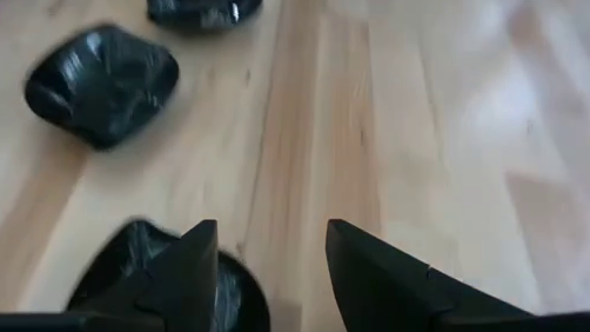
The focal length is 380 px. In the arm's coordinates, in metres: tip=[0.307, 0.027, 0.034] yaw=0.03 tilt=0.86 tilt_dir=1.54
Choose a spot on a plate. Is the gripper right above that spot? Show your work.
Plate: pixel (239, 311)
Where the gripper would land: (253, 288)
Offset right in the picture ~ -0.006 m
Offset up in the picture ~ -0.010 m
Picture right, in the arm's axes = (cos(yaw), sin(yaw)) = (cos(0.03), sin(0.03)) = (1.000, 0.030)
Picture up, in the arm's axes = (-sin(yaw), cos(yaw)) = (-0.030, 1.000)
Move = offset right * picture right + offset up * picture up = -0.006 * (1.000, 0.030) + (-0.010) * (-0.030, 1.000) = (-0.006, -0.010) m
Target = tip + move = (0.307, 0.027) + (-0.006, -0.010) = (0.301, 0.017) m
Distance to move = sqrt((-0.006)**2 + (-0.010)**2) = 0.012 m
Lined up (within 0.02 m)? 0.012 < 0.02, so yes
